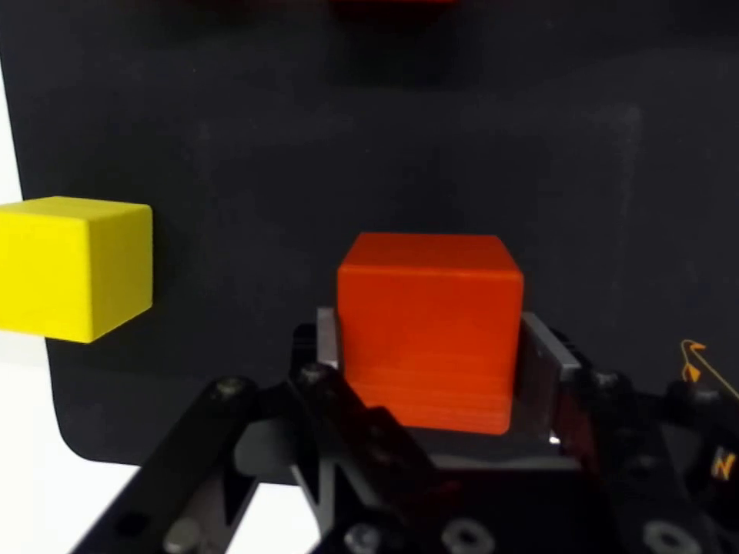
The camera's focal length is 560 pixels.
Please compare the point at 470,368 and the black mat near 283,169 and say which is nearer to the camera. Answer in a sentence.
Between the black mat near 283,169 and the point at 470,368, the nearer to the camera turns out to be the point at 470,368.
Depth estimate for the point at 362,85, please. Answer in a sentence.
The camera is separated from the point at 362,85 by 9.0 inches.
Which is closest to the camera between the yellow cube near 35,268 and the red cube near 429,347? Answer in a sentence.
Out of the yellow cube near 35,268 and the red cube near 429,347, closest to the camera is the red cube.
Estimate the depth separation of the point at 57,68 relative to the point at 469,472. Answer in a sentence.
Seen from the camera, the point at 57,68 lies further off than the point at 469,472 by about 5.7 inches.
